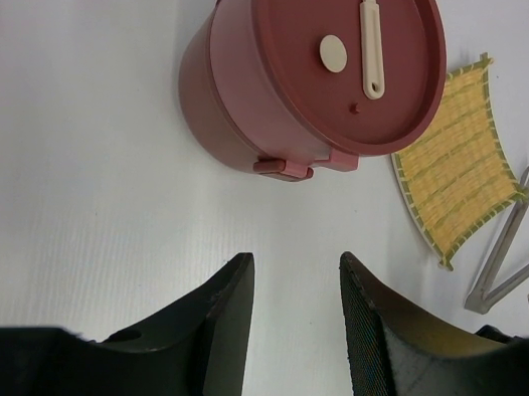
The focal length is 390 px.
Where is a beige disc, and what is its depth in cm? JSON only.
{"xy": [333, 52], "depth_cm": 22.3}
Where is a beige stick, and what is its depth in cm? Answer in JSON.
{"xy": [371, 40], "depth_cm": 23.8}
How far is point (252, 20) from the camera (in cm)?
19.7
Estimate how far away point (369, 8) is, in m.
0.24
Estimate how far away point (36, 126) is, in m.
0.28
